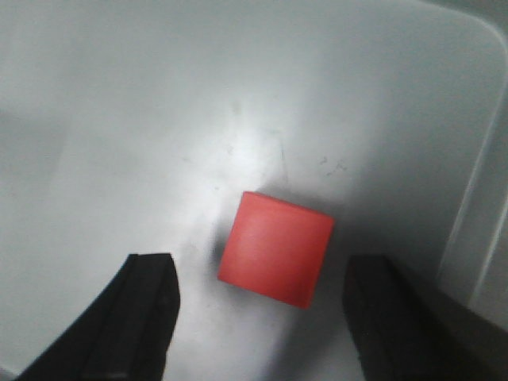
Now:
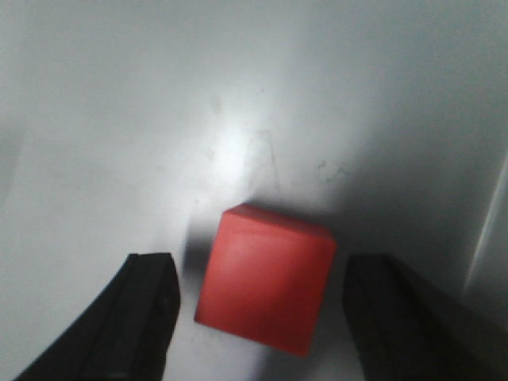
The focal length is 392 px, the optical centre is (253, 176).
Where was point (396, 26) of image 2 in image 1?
[388, 48]
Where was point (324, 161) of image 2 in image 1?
[325, 158]
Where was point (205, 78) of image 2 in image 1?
[227, 85]
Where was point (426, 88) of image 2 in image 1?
[412, 100]
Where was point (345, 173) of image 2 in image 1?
[343, 168]
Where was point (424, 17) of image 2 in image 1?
[412, 41]
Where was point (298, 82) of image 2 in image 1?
[305, 91]
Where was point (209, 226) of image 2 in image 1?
[227, 210]
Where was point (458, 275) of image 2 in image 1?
[436, 256]
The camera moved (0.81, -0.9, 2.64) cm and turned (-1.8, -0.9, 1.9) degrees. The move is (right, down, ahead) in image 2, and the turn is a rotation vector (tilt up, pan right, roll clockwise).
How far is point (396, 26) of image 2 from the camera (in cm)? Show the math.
In image 1: (388, 48)
Lens distortion: small
Corrected for the turn = (388, 48) rotated by (1.8, 0.9, -1.9) degrees = (392, 29)
Shift in x = 392 − 396 = -4 px, too small to triangulate
Estimated depth ≈ 14.5 cm
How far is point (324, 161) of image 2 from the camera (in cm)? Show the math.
In image 1: (325, 158)
Lens distortion: small
Corrected for the turn = (325, 158) rotated by (1.8, 0.9, -1.9) degrees = (331, 143)
Shift in y = 143 − 161 = -18 px
Pixels from centre = 143 − 176 = -33 px
Depth = (focal length × move down − pixels from centre × move ahead) ÷ shift = (392 × (-0.9) − (-33) × 2.64) ÷ (-18) = (-352.8 − (-87.12)) ÷ (-18) = -265.68 ÷ (-18) = 14.8 cm
